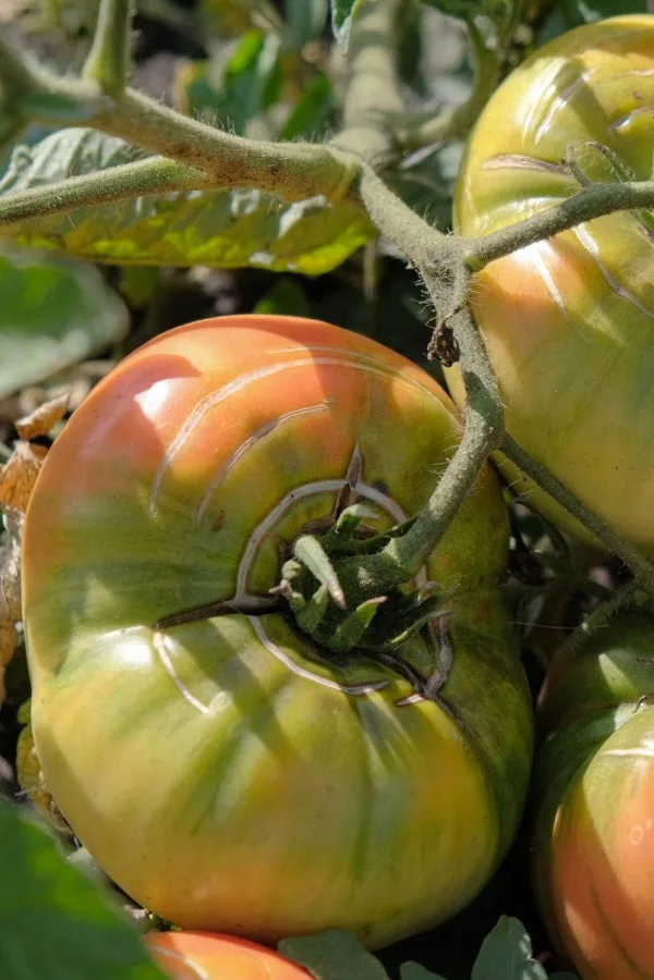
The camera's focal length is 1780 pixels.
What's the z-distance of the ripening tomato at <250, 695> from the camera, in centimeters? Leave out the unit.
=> 28
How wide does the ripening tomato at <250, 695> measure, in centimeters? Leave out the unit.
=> 8
